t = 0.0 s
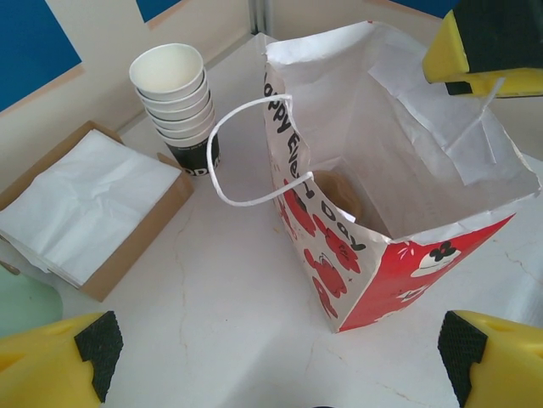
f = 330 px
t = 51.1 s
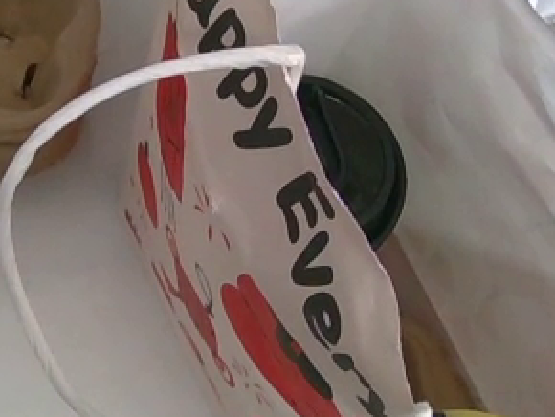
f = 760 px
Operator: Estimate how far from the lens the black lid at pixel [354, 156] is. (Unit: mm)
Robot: 314mm
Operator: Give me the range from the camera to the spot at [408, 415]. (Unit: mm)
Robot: 151mm
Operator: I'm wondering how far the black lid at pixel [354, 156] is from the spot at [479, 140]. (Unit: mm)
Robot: 48mm
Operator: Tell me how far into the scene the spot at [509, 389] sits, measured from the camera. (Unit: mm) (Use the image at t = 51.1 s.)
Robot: 364mm
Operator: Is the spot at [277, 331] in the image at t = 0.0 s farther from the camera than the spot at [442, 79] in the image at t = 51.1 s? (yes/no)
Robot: Yes
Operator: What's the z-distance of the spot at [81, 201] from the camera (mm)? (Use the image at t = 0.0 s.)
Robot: 476mm
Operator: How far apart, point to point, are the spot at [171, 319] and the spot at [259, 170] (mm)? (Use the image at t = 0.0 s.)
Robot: 257mm
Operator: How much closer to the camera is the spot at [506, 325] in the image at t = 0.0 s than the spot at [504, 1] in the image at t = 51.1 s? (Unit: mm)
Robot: 182mm
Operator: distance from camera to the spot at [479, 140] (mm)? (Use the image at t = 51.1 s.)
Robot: 306mm
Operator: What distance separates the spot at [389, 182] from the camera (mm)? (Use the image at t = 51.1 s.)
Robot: 312mm
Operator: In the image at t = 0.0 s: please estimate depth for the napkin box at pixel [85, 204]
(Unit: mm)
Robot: 473mm
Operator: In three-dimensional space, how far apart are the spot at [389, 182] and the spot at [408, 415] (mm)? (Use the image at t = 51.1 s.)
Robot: 170mm
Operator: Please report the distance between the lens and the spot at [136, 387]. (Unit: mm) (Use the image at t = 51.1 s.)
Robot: 383mm
